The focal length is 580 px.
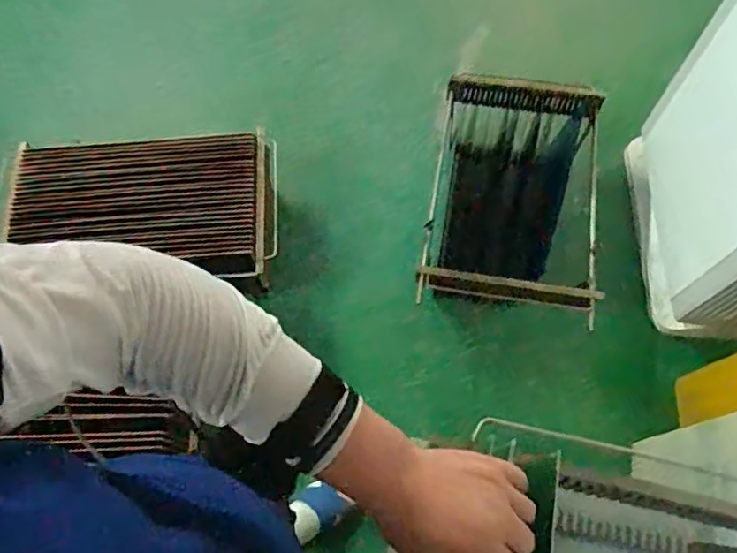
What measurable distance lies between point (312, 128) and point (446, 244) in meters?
0.579

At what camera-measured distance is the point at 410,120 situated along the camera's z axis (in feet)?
5.851

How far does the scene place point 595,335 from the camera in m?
1.508

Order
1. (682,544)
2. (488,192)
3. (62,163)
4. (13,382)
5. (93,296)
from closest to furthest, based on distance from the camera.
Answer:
(13,382) → (93,296) → (682,544) → (62,163) → (488,192)

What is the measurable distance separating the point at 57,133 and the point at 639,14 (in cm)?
209.0

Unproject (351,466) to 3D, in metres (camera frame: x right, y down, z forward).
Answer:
(-0.012, 0.137, 0.416)

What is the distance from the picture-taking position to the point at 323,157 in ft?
5.817

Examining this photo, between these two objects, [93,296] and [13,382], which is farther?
[93,296]

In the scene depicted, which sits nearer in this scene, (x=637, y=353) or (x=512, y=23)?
(x=637, y=353)

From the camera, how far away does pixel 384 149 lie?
1763 mm

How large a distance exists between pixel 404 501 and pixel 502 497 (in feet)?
0.268

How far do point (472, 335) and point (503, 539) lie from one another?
44.23 inches

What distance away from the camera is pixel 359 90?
1.856 m

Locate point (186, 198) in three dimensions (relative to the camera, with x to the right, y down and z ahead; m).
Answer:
(-0.455, -0.196, 1.448)

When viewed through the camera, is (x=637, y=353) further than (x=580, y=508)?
Yes

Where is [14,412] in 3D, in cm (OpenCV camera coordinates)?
(-16.9, 6.5, 27.6)

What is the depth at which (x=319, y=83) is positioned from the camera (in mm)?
1870

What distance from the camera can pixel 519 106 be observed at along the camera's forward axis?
1560 millimetres

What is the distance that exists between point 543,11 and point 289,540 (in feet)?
7.179

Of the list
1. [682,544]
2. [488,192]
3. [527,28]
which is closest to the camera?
[682,544]

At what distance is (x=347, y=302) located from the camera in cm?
160.3

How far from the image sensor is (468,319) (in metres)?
1.544

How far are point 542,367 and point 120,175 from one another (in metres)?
1.195
